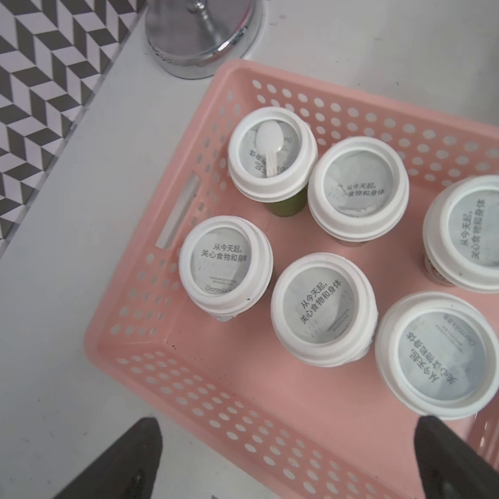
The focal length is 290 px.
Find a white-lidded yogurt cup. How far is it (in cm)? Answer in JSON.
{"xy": [438, 350], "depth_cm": 17.8}
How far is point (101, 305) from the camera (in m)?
0.222
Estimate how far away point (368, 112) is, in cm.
22.4
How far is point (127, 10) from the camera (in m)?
0.403
